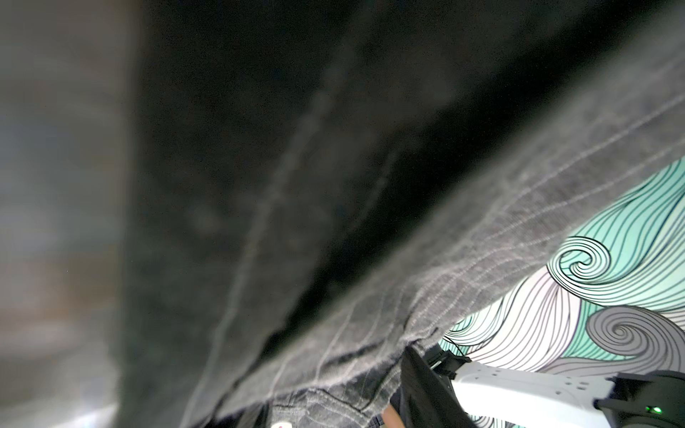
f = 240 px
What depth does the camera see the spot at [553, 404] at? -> Approximately 29.1 cm.
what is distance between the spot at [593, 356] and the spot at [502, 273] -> Approximately 71.2 cm.
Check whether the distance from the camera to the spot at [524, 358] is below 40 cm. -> No.
